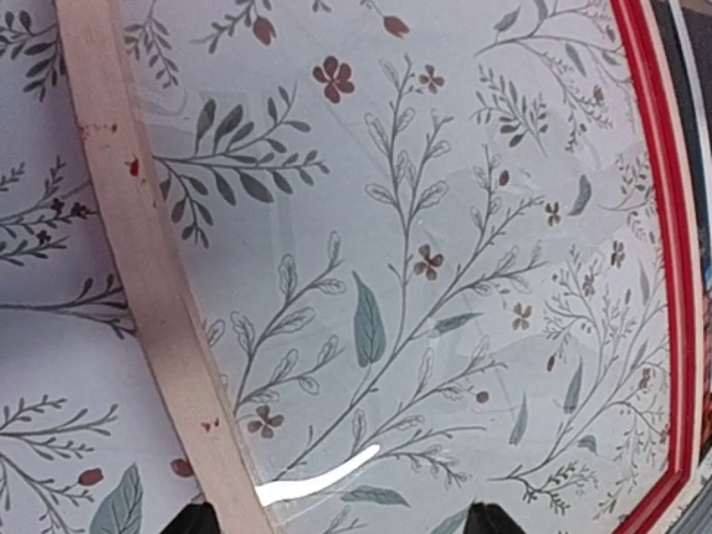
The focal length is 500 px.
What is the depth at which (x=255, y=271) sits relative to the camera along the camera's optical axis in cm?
16.2

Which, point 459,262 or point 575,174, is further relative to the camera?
point 575,174

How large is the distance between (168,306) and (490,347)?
14.3 cm

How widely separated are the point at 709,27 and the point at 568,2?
260 mm

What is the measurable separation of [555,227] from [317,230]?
130 mm

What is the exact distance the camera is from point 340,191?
17.6 cm

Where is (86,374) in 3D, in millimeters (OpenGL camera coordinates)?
(-82, -33, -135)

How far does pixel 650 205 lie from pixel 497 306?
0.529 ft

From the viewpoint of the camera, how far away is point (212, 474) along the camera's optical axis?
0.14m

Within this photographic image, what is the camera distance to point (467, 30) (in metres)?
0.20

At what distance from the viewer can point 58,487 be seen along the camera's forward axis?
0.13 metres

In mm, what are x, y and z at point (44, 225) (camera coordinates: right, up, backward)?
(-91, 13, -128)

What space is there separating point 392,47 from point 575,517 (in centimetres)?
28.2

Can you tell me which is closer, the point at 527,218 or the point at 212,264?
the point at 212,264

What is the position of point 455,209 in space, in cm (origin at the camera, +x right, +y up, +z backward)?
(4.1, 2.4, -20.3)

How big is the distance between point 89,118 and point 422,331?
0.466ft

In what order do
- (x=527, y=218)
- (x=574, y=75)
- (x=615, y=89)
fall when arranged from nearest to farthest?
(x=527, y=218), (x=574, y=75), (x=615, y=89)

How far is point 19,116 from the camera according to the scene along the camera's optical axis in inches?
4.79

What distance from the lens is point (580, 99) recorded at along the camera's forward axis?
0.815ft

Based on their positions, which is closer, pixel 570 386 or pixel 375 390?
pixel 375 390

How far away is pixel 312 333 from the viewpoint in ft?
0.57

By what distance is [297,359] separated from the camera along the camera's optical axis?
0.17 meters

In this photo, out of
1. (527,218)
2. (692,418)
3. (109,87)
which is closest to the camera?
(109,87)
